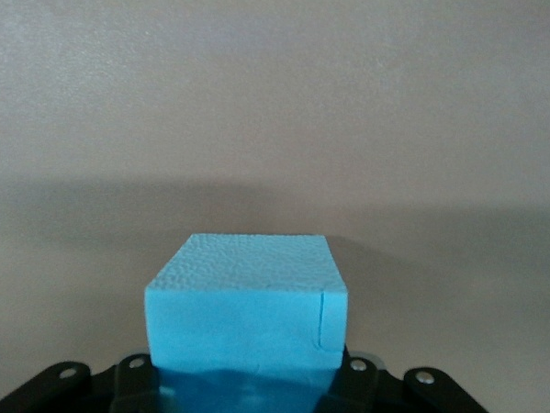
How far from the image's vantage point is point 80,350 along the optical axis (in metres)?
0.181

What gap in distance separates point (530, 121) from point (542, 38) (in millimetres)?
35

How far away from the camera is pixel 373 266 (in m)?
0.170

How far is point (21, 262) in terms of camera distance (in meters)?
0.173

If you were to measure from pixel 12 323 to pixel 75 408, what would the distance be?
10.7cm

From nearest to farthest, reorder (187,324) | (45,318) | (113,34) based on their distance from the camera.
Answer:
(187,324), (113,34), (45,318)

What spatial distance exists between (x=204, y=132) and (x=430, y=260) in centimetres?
12.2

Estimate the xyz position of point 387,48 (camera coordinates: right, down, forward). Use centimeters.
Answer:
(4.8, -6.8, 15.1)

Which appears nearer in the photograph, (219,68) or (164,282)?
(164,282)

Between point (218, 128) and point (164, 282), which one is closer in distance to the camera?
point (164, 282)

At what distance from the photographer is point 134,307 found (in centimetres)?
17.6

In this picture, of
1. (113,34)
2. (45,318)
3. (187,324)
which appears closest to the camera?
(187,324)

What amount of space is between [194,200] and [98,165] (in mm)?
46

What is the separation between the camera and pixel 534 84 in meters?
0.153

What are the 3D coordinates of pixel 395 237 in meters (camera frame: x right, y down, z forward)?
(0.057, 0.015, 0.167)

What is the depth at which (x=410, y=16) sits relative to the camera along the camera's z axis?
0.149 m

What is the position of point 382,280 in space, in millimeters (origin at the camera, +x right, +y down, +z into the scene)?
(52, 36, 172)

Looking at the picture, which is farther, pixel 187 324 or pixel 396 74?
pixel 396 74

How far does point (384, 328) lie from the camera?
176 millimetres

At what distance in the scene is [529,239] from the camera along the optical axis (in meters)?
0.166

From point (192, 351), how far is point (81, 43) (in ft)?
0.446

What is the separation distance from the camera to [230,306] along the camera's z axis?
0.105 metres

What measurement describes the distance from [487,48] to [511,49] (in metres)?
0.011
